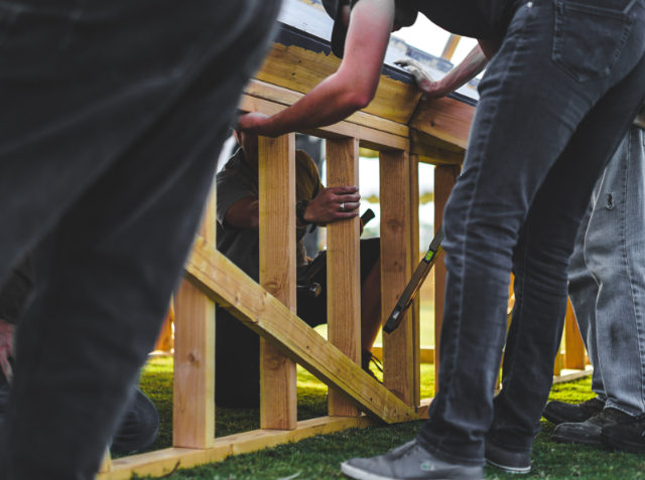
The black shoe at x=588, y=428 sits 2.73 m from the camera.
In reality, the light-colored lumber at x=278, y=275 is 0.10 m wide.
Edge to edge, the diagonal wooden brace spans 0.09 m.
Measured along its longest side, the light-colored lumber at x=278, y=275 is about 0.83 m.
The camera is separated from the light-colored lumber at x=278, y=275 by 2.68 m.
